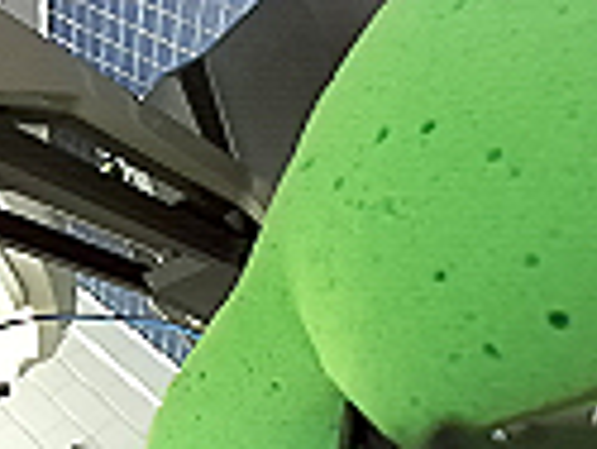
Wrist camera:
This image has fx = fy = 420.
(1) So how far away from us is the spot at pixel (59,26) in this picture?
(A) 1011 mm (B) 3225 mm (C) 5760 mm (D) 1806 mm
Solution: A
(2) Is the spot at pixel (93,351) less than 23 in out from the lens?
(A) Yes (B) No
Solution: B
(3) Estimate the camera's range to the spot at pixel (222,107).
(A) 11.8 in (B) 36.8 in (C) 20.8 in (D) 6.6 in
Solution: C
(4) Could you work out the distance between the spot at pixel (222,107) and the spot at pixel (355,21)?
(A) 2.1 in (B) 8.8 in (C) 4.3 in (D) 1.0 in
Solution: B
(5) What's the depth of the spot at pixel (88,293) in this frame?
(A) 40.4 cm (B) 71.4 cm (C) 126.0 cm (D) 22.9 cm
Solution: C
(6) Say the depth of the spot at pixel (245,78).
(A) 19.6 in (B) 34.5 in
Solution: A
